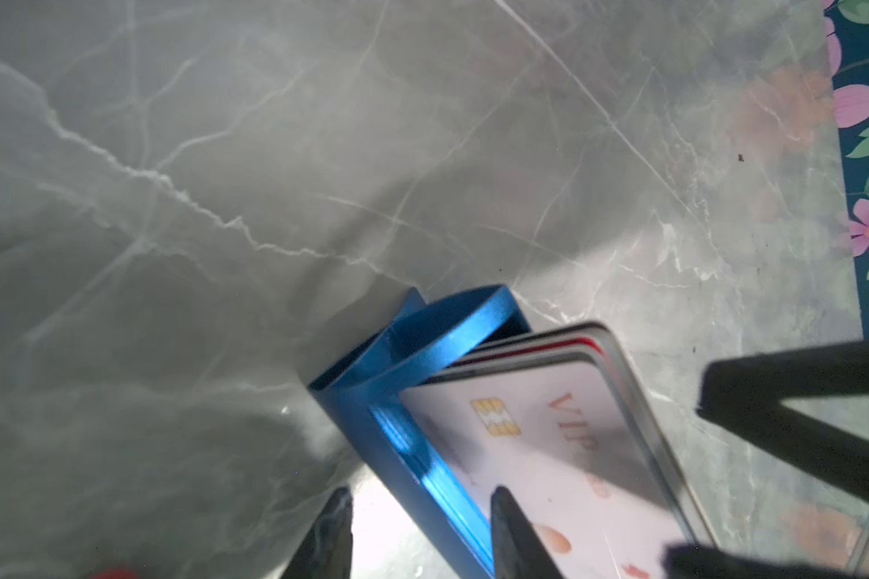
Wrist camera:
to reach the credit cards at (x=549, y=448) do the jaws go right?
Answer: Yep.
My hand camera: how far up or down to the credit cards at (x=549, y=448) from my aim (centimetres)? Round it.
Answer: Up by 2cm.
